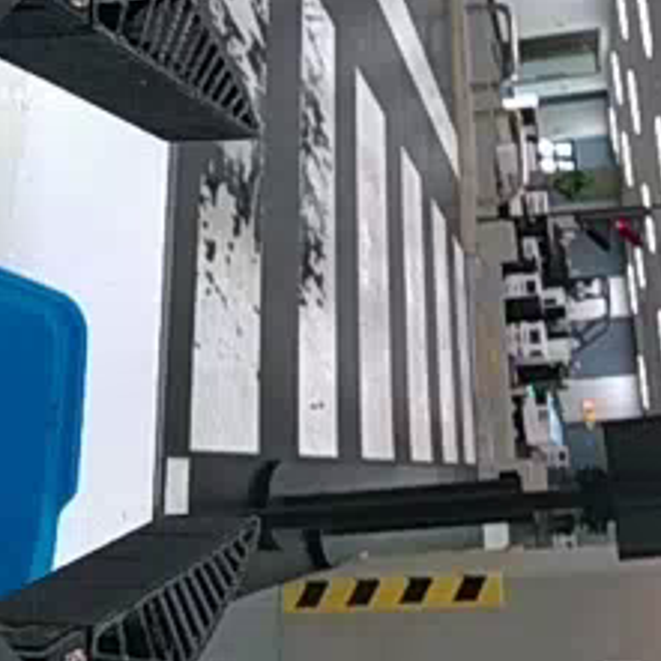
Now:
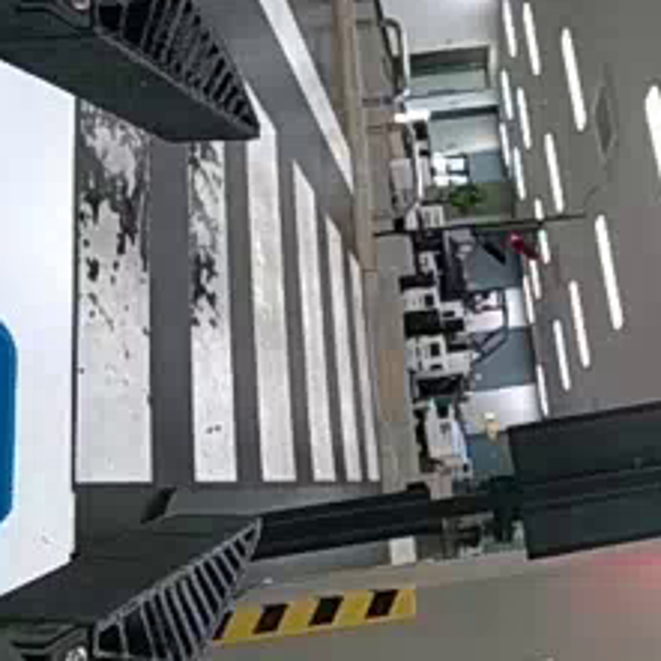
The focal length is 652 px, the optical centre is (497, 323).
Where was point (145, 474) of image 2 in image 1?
[252, 445]
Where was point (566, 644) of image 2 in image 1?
[658, 645]
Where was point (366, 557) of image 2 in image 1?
[458, 539]
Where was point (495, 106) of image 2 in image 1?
[604, 90]
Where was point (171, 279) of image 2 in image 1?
[280, 261]
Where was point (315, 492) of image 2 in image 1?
[411, 471]
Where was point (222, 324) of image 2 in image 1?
[328, 305]
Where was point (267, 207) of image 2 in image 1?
[375, 192]
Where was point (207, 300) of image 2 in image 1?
[315, 281]
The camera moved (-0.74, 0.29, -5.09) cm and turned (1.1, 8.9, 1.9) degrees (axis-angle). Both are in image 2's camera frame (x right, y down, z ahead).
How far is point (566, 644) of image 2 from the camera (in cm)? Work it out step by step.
Same point in image 1: (658, 645)
Lens distortion: small
Without the rotation = (658, 645) rotated by (-1.1, -8.9, -1.9) degrees = (565, 648)
Parallax in y = 648 − 644 = 4 px, too small to triangulate
Depth by eye ≈ 213.9 cm
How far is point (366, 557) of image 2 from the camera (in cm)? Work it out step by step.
Same point in image 1: (458, 539)
Lens distortion: small
Without the rotation = (458, 539) rotated by (-1.1, -8.9, -1.9) degrees = (362, 561)
Parallax in x = 362 − 366 = -4 px, too small to triangulate
Depth by eye ≈ 539.5 cm
